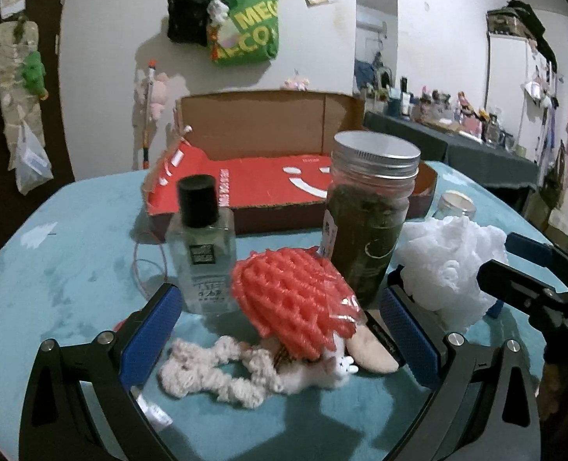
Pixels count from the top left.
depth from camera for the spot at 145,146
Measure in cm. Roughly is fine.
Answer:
~97 cm
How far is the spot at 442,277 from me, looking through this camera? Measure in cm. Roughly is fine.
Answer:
~12 cm
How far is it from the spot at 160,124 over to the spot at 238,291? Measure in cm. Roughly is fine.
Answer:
~127 cm
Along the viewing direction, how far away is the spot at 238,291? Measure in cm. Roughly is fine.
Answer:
~13 cm
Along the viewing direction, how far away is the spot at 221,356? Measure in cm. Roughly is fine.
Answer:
~13 cm
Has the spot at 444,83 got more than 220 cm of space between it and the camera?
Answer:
No
